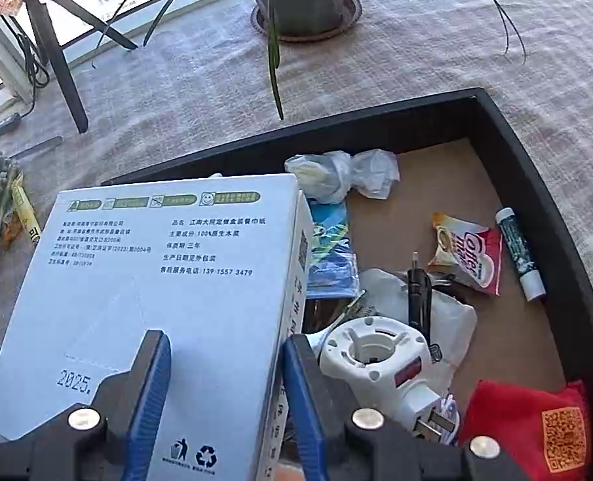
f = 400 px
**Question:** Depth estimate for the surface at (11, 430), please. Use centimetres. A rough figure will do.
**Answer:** The camera is 12 cm from the surface at (11, 430).

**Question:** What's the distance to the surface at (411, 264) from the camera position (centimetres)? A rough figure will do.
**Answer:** About 28 cm.

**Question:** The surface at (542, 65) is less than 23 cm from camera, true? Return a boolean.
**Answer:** False

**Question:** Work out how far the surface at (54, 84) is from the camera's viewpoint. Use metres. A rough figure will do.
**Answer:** 0.47 m.

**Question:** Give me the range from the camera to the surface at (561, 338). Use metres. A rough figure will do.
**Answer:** I'd say 0.23 m.

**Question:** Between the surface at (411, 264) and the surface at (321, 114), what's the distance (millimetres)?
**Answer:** Around 165 mm, point to point.

